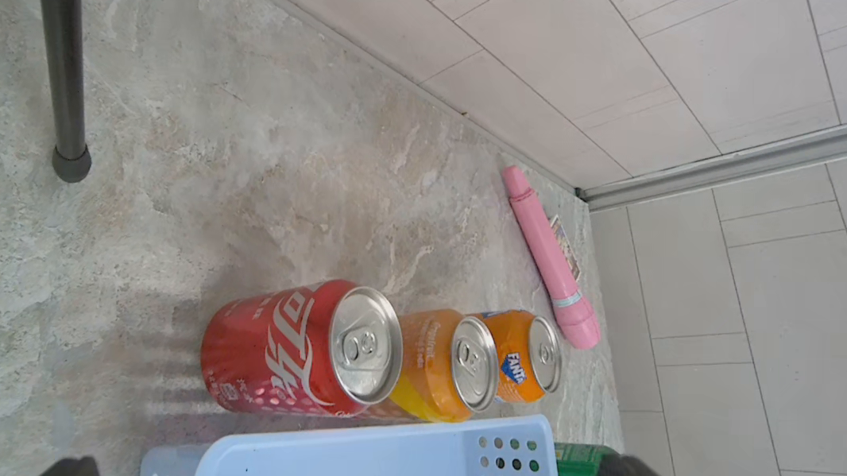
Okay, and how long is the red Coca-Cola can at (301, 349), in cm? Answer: 11.5
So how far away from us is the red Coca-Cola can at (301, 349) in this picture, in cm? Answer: 25.5
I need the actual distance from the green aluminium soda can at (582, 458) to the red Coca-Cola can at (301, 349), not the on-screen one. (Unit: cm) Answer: 33.5
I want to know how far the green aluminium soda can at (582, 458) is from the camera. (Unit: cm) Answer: 45.6
